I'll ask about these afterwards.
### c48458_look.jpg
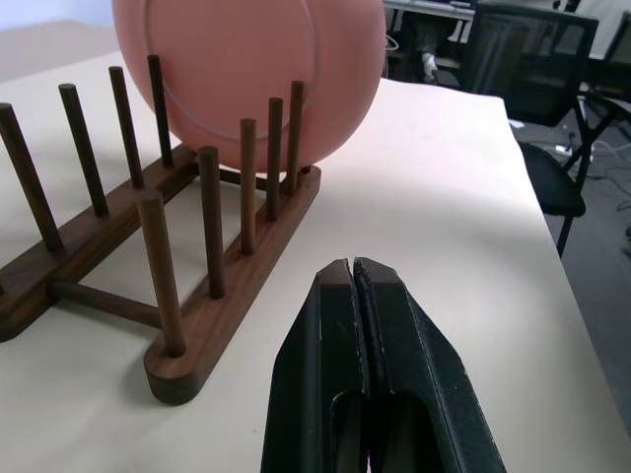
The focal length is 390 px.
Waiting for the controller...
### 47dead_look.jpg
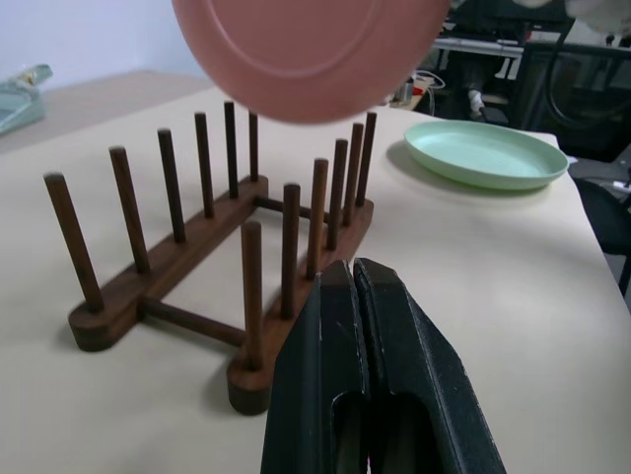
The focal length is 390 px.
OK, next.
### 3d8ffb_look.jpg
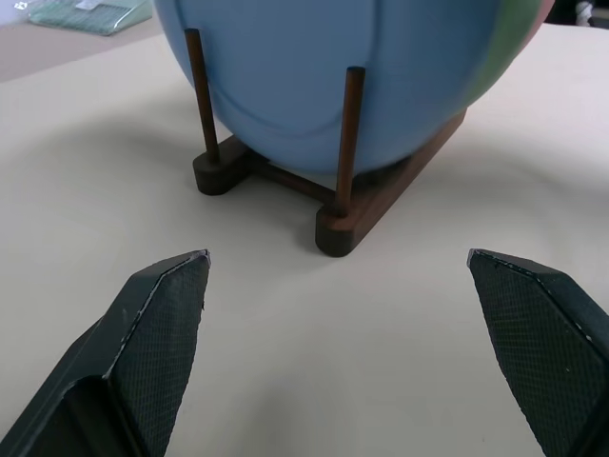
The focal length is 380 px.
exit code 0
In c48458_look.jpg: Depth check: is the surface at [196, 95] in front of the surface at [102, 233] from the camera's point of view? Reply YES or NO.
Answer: NO
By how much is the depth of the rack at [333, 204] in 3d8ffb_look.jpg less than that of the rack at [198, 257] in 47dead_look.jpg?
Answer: 6.1 centimeters
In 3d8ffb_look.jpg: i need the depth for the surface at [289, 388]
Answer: about 13.9 centimeters
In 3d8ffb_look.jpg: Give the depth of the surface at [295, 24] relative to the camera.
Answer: about 16.1 centimeters
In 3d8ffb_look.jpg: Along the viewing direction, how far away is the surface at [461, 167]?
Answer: about 28.3 centimeters
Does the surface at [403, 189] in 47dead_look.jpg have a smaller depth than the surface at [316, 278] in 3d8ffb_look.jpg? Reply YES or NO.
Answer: NO
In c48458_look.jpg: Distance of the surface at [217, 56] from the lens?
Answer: about 25.3 centimeters
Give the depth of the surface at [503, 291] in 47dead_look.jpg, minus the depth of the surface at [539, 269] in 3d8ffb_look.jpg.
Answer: 20.0 centimeters
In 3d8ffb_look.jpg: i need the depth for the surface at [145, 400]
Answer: about 6.4 centimeters
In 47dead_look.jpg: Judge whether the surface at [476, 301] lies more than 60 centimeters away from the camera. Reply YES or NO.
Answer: NO
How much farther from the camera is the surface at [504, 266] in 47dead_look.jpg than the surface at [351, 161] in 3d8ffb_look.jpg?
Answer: 11.7 centimeters
